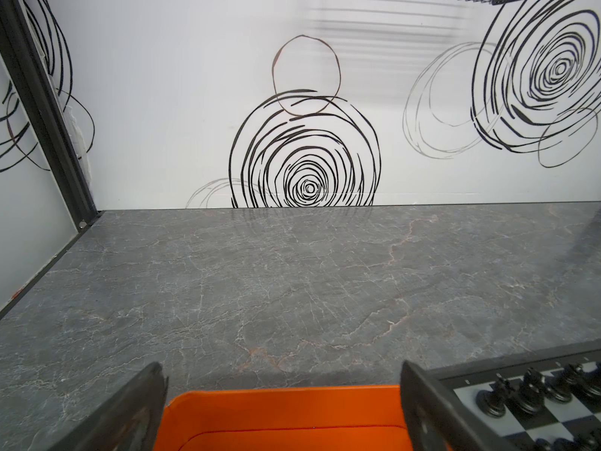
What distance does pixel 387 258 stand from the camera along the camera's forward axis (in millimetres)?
379

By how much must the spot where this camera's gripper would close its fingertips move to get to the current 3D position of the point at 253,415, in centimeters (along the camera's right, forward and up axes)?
(-2.4, 7.2, -6.6)

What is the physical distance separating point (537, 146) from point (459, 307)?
0.48 meters

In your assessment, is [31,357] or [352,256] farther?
[352,256]

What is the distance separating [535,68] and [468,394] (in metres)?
0.58

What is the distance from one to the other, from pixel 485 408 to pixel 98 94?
0.61 meters

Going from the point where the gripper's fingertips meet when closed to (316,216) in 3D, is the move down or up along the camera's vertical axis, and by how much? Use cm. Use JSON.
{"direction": "up", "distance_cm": 6.7}

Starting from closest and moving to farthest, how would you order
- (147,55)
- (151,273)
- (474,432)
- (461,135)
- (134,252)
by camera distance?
(474,432)
(151,273)
(134,252)
(147,55)
(461,135)

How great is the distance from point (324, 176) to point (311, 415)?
42.1 centimetres

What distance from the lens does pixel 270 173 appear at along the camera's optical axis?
0.51m

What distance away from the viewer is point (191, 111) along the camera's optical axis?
0.43 metres

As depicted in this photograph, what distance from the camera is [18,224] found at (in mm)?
331

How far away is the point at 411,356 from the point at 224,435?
7.09 inches

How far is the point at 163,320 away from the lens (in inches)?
10.13

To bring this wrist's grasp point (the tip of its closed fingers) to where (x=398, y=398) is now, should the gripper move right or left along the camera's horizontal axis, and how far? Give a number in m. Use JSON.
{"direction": "right", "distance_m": 0.072}

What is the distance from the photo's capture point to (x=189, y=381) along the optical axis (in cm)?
20.9

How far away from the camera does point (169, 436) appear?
5.78 inches

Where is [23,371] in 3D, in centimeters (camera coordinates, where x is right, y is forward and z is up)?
(-24.2, 20.1, -11.9)

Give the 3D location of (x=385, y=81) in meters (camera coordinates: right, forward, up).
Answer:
(0.152, 0.470, 0.243)

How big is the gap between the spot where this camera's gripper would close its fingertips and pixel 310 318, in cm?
19.0

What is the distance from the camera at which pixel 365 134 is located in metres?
0.51

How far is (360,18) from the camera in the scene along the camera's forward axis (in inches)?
16.49

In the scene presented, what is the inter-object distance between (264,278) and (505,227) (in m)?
0.46

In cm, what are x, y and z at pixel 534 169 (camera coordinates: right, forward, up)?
(51.8, 60.1, 11.6)

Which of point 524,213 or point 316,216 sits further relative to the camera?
point 524,213

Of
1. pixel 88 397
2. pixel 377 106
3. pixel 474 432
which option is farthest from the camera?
pixel 377 106

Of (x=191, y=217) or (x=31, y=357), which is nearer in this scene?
(x=31, y=357)
